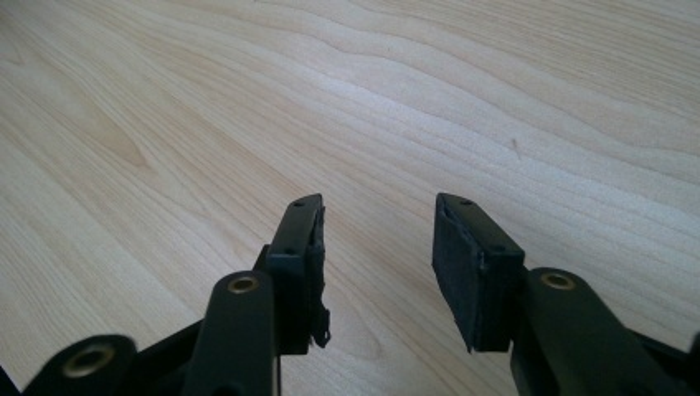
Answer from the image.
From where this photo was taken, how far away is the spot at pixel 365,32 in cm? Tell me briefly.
Around 18.4 cm.
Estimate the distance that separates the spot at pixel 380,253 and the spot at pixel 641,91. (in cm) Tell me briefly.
Straight line: 12.6 cm.
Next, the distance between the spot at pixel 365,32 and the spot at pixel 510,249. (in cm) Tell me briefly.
Somewhere around 15.1 cm.
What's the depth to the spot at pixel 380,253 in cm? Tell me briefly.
Estimated at 15.1 cm.
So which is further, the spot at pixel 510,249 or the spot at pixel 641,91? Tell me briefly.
My answer is the spot at pixel 641,91.
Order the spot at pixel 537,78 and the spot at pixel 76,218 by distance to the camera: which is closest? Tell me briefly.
Looks like the spot at pixel 537,78.
